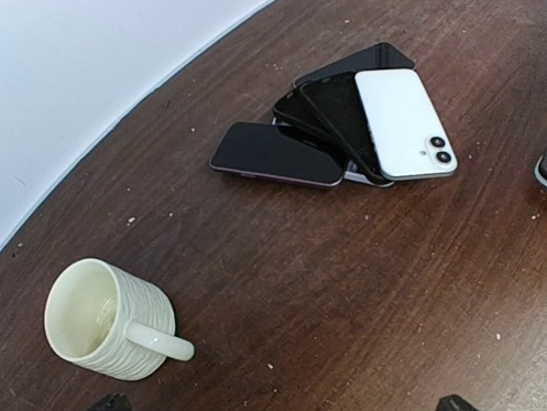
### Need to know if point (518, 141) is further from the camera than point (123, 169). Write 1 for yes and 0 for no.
0

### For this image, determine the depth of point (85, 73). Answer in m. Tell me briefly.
Close to 0.470m.

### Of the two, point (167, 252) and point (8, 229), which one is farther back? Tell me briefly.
Point (8, 229) lies farther out.

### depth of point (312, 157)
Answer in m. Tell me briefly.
I'd say 0.367m.

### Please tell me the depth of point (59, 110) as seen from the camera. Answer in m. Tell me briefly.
Close to 0.471m.

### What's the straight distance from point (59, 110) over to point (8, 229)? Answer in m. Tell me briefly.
roughly 0.206m

